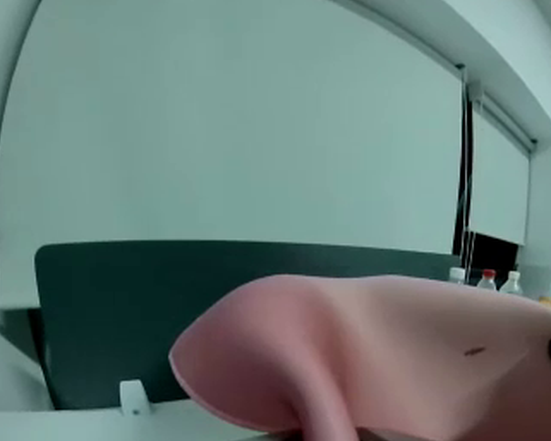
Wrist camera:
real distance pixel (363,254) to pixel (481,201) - 0.891 m
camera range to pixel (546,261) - 0.964 m
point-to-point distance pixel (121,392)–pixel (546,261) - 1.849 m
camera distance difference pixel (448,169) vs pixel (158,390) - 0.462 m
